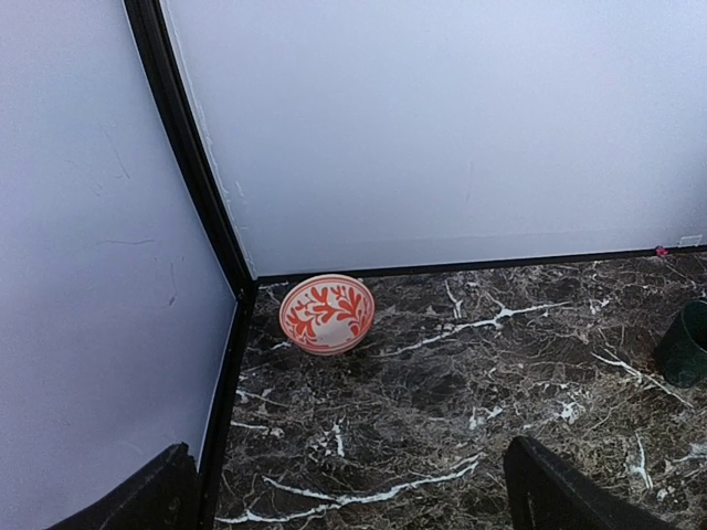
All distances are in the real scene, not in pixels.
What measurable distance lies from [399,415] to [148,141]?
41.9cm

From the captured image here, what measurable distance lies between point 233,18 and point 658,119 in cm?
58.1

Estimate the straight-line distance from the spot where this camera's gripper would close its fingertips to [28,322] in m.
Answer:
0.253

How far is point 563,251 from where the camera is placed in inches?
21.81

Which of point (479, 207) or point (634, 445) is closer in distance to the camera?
point (634, 445)

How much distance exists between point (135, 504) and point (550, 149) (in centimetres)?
53.9

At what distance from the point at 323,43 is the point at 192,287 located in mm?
339

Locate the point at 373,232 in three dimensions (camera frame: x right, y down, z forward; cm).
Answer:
(4.3, -4.9, 54.7)

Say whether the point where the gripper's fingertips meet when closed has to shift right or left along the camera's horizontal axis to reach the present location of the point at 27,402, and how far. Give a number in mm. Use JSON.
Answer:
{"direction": "left", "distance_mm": 225}

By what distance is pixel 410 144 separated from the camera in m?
0.453

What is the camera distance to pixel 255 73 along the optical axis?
0.395 metres

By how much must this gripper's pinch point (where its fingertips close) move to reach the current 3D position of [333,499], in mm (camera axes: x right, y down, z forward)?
(-14, 183, 244)

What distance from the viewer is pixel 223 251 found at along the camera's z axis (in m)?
0.550

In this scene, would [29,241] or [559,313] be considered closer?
[29,241]

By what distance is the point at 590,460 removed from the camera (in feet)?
1.028

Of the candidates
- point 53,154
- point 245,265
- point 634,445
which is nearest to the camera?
point 53,154

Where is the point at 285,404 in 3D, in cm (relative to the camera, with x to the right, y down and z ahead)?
(-6.9, 16.3, 42.4)

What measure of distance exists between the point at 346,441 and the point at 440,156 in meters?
0.361

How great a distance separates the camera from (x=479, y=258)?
0.573m

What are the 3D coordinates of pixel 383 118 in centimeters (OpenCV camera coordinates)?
(4.8, -17.8, 43.2)

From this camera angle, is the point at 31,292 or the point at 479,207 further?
the point at 479,207

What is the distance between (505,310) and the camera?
0.481 m

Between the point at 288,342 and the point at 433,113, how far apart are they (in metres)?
0.344

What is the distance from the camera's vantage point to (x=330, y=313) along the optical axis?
49.6 centimetres

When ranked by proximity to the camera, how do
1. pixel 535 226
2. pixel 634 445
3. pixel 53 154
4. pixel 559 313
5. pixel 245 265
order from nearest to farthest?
pixel 53 154
pixel 634 445
pixel 559 313
pixel 535 226
pixel 245 265

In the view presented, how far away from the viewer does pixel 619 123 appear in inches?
15.79

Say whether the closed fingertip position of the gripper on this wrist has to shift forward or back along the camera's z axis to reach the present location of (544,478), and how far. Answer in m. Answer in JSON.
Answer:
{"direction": "back", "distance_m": 0.023}
